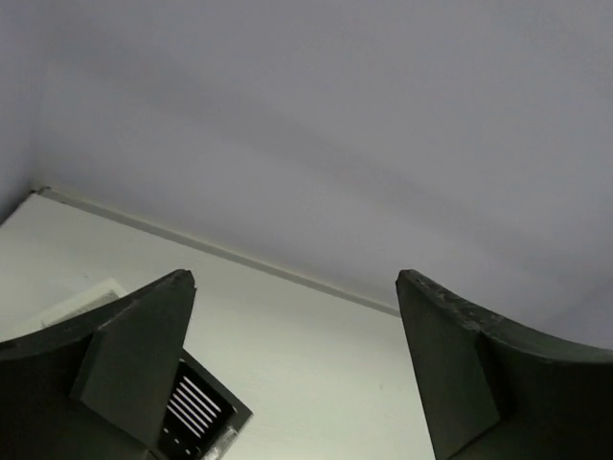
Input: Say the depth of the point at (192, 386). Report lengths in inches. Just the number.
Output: 15.4
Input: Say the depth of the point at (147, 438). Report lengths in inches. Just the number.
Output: 4.2
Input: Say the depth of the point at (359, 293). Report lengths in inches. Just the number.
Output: 34.2
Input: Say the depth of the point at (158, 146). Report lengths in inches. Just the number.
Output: 24.5
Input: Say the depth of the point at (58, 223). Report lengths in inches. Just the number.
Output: 23.0
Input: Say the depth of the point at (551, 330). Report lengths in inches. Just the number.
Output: 38.0
